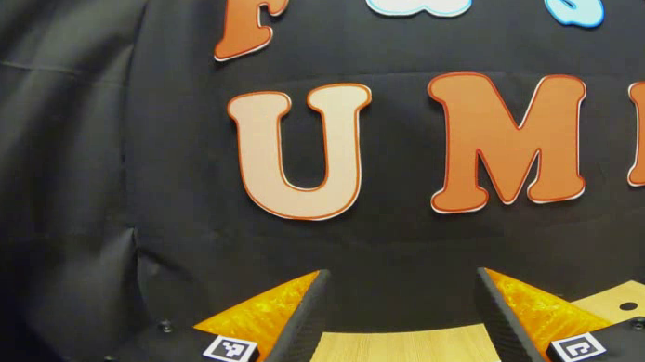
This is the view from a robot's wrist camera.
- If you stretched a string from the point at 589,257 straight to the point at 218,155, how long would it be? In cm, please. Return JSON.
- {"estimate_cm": 91.7}
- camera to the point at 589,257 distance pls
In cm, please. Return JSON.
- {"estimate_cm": 46.3}
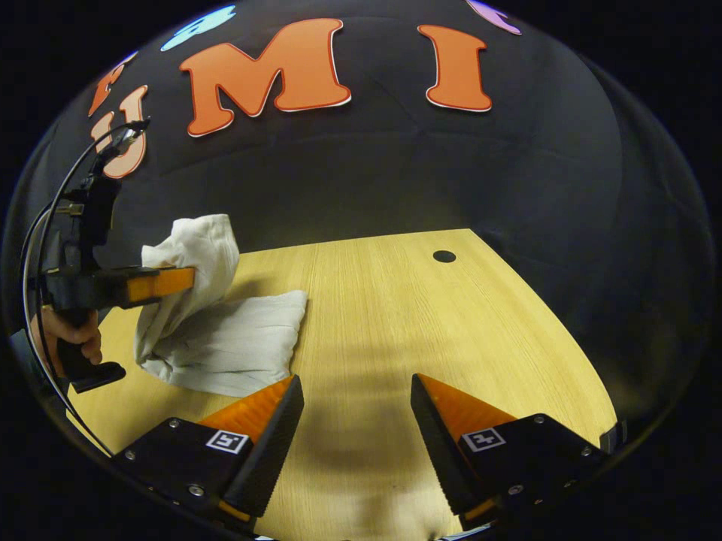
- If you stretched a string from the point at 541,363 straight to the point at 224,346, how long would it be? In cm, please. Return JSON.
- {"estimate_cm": 48.5}
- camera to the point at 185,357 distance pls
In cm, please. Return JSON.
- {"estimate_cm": 29.4}
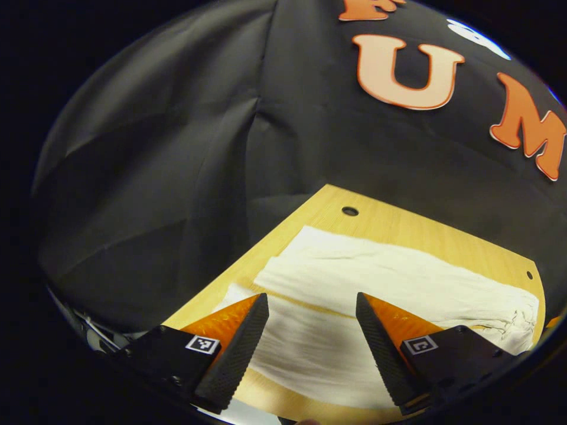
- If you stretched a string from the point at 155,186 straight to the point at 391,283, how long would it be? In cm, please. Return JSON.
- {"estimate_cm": 69.7}
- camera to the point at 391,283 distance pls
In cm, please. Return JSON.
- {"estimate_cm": 32.3}
